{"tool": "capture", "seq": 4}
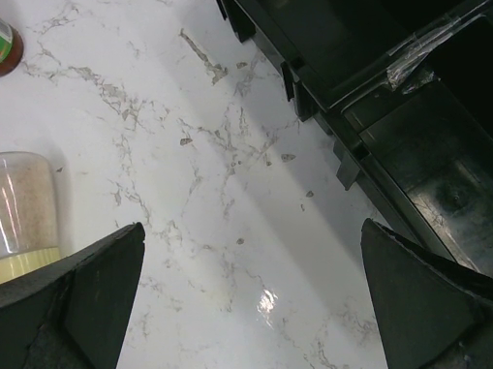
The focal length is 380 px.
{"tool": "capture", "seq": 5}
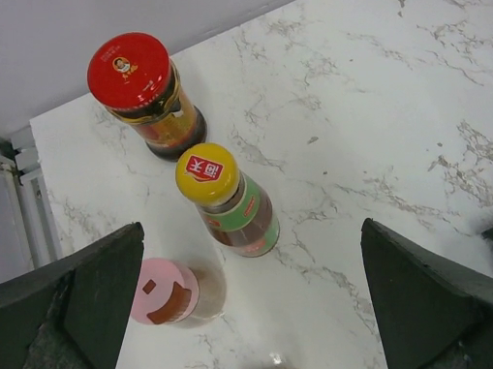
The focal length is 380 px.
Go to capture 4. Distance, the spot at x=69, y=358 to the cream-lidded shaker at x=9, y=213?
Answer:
~22.9 cm.
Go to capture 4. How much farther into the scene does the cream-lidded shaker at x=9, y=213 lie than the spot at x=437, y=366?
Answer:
~19.4 cm.
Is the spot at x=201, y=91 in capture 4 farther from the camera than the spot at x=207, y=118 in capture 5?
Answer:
No.
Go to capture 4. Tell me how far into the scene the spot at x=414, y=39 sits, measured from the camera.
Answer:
~21.1 cm.
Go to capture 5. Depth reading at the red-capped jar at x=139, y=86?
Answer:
~28.4 cm.
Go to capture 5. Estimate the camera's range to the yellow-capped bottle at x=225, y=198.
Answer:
~20.3 cm.
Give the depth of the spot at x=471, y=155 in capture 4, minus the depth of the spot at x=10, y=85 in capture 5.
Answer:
-13.8 cm.
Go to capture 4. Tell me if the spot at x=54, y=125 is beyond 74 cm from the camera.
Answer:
No.
